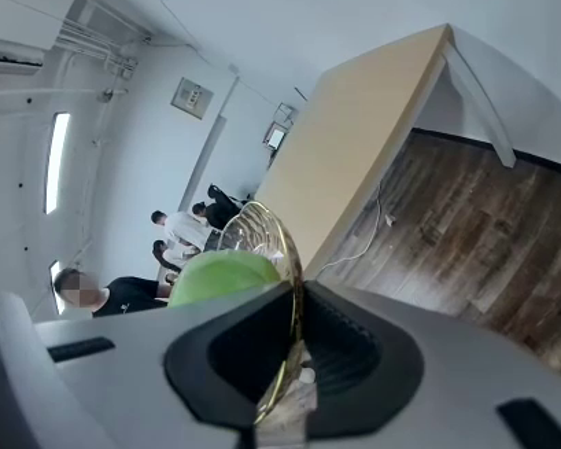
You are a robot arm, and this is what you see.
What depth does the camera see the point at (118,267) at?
3.93 meters.

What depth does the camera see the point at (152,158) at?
3.03 meters.

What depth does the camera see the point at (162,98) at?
2.60 meters.

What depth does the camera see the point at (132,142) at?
2.84 meters.

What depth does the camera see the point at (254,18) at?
0.81 meters.

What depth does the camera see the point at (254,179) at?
3.56 meters.

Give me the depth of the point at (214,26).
1.16 meters.

